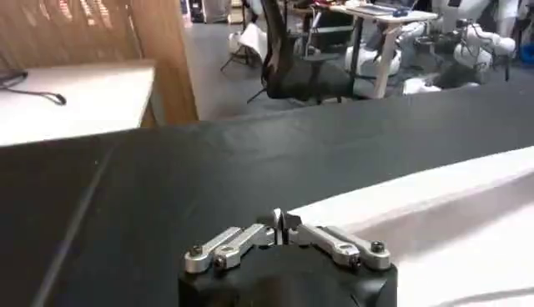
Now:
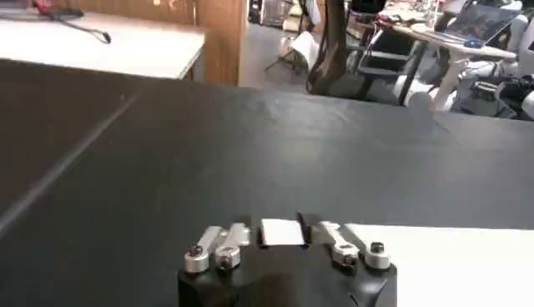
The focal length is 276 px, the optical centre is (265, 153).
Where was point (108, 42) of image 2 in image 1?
[62, 102]
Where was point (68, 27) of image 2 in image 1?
[19, 95]
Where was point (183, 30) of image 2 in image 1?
[130, 69]
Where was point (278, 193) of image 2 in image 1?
[247, 218]
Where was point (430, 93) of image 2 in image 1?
[375, 62]
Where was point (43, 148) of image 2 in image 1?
[45, 233]
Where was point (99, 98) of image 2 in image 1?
[76, 168]
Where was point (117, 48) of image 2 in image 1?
[73, 107]
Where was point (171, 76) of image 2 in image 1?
[133, 126]
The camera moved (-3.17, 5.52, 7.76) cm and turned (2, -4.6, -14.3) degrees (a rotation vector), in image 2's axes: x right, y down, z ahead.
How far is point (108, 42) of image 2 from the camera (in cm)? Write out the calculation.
In image 1: (62, 102)
Lens distortion: small
Corrected for the turn = (62, 102) rotated by (-2, 4.6, 14.3) degrees = (112, 71)
Disparity in y = 71 - 42 = 29 px
Pixels from centre = 71 - 153 = -82 px
Depth = (focal length * move down - pixels from centre * move ahead) / disparity = (276 * 5.52 - (-82) * 7.76) / 29 = (1523.52 - (-636.32)) / 29 = 2159.84 / 29 = 74.5 cm
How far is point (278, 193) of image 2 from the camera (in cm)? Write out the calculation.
In image 1: (247, 218)
Lens distortion: small
Corrected for the turn = (247, 218) rotated by (-2, 4.6, 14.3) degrees = (252, 224)
Disparity in y = 224 - 193 = 31 px
Pixels from centre = 224 - 153 = 71 px
Depth = (focal length * move down - pixels from centre * move ahead) / disparity = (276 * 5.52 - 71 * 7.76) / 31 = (1523.52 - 550.96) / 31 = 972.56 / 31 = 31.4 cm
